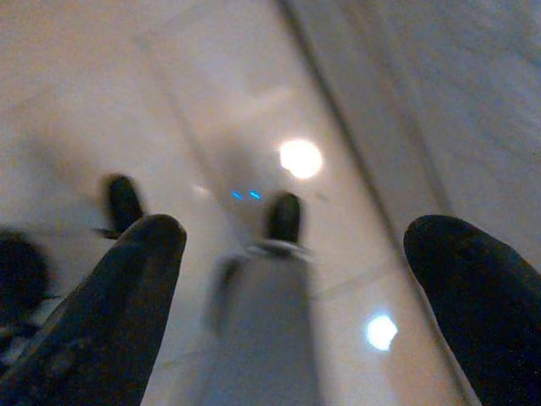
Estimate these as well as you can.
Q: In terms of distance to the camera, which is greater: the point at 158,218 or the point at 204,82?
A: point at 204,82
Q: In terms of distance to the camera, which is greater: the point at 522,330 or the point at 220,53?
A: point at 220,53
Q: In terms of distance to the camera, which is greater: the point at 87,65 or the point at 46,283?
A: point at 87,65
